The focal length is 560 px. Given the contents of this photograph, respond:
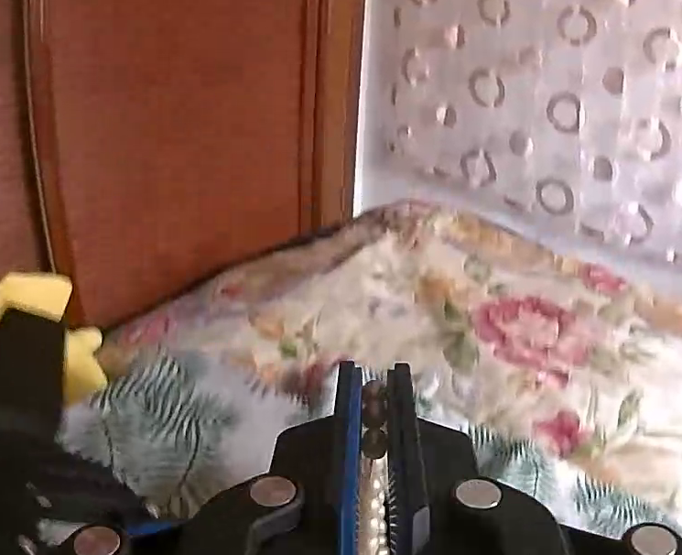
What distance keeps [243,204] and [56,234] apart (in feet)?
1.599

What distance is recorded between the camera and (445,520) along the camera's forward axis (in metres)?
0.083

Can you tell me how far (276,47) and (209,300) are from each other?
0.599 m

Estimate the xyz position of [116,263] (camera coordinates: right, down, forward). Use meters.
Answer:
(-0.448, -0.024, 1.065)

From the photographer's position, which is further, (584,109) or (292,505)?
(584,109)

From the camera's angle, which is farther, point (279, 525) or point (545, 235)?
point (545, 235)

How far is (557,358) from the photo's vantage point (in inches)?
40.68

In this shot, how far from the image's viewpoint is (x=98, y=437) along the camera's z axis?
459 millimetres

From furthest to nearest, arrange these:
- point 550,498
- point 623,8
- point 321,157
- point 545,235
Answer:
point 545,235, point 623,8, point 321,157, point 550,498

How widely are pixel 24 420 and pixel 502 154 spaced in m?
2.141

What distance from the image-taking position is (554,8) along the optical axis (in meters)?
1.746

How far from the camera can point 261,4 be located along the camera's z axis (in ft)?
3.711

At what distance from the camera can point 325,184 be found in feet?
5.127

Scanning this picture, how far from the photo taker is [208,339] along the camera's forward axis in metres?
0.960

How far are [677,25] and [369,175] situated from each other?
4.808ft

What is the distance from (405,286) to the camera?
4.077 feet

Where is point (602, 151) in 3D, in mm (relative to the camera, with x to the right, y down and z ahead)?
(940, -446, 1841)

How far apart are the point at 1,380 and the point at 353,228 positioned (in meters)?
1.326

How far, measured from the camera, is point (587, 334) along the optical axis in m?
1.115

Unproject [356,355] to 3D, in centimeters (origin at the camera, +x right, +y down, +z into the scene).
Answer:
(2.8, 14.3, 102.4)

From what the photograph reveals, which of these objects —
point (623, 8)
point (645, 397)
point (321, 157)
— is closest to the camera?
point (645, 397)

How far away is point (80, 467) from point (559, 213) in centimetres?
204.9

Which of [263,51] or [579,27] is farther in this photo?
[579,27]
